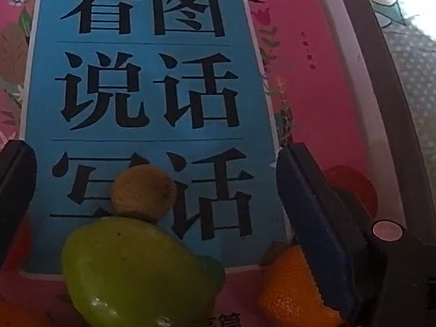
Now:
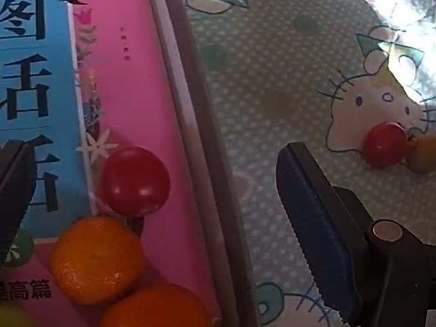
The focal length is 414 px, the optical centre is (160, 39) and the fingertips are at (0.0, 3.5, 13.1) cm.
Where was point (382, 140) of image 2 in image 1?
out of view
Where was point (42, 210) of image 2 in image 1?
[234, 234]
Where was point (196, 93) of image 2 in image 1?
[389, 110]
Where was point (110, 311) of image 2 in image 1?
out of view
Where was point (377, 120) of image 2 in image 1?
out of view
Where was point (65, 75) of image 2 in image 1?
[253, 81]
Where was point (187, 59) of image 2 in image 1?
[380, 73]
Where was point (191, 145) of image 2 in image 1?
[378, 165]
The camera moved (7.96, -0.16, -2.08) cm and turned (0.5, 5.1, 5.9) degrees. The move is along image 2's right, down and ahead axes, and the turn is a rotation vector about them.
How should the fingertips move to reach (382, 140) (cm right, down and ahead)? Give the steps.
Same point in image 1: out of view, so can't triangulate
Depth: about 21.1 cm
Right of the camera: about 12.9 cm
Down from the camera: about 5.9 cm
From the fingertips = (right, down, depth) - fingertips = (12.9, 5.9, 21.1) - (0.0, 3.5, 13.1) = (12.9, 2.4, 8.0) cm
Between the fingers? no
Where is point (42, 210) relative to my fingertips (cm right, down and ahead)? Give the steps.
Same point in image 1: (234, 234)
Lens distortion: too large to triangulate
Depth: about 17.5 cm
Right of the camera: about -5.5 cm
Down from the camera: about 7.9 cm
From the fingertips = (right, down, depth) - fingertips = (-5.5, 7.9, 17.5) - (0.0, 3.5, 13.1) = (-5.5, 4.4, 4.4) cm
Between the fingers? no
